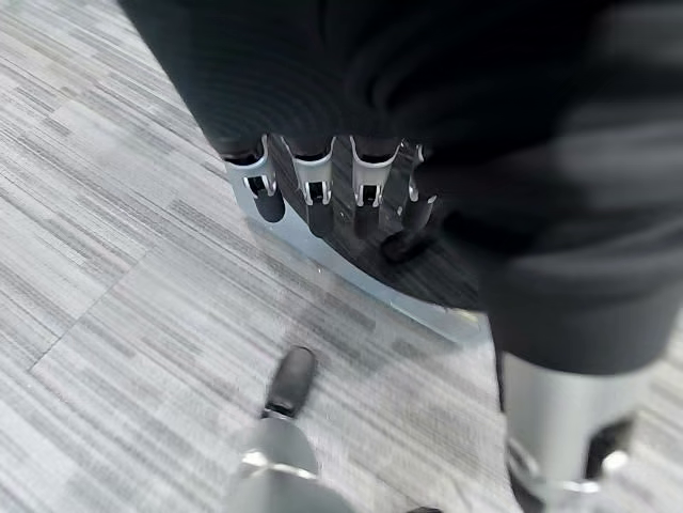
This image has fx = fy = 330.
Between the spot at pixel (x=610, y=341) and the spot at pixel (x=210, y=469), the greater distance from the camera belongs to the spot at pixel (x=210, y=469).
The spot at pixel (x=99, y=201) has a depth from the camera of 65.7 cm.
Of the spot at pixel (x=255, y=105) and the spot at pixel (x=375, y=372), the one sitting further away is the spot at pixel (x=375, y=372).
